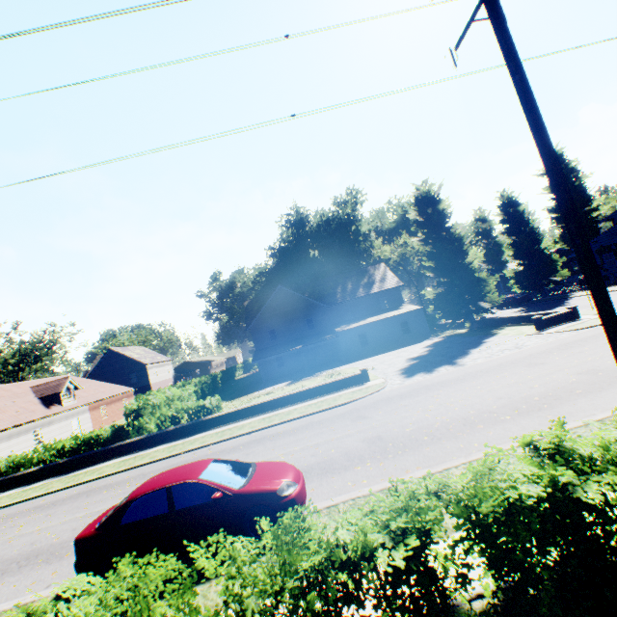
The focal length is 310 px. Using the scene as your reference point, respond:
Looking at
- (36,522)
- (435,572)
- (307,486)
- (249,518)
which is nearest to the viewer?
(435,572)

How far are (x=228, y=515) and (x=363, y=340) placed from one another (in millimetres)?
29711

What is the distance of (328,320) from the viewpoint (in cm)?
3988

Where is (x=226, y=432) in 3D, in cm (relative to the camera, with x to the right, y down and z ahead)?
(-449, 675, 1681)

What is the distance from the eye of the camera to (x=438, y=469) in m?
7.14

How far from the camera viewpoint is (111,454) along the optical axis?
1861cm

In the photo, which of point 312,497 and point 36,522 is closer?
point 312,497

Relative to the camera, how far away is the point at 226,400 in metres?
30.7

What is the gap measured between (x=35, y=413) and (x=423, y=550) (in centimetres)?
3983

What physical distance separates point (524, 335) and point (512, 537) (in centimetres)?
2135

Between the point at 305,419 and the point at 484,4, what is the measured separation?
15021mm

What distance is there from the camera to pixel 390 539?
3150mm

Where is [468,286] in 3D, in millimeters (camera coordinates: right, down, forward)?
(15338, -2085, 29656)

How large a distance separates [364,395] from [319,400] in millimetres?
3121

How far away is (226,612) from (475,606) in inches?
123

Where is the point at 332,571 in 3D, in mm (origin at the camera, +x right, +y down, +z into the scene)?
(230, 2555, 3000)

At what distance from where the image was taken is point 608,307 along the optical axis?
513cm

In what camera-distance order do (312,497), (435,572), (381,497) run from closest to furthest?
(435,572) < (381,497) < (312,497)

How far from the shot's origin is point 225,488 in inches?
261

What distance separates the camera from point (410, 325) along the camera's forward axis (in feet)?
115

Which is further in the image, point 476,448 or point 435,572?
point 476,448

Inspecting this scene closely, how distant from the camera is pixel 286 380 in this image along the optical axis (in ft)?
108

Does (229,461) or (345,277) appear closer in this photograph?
(229,461)
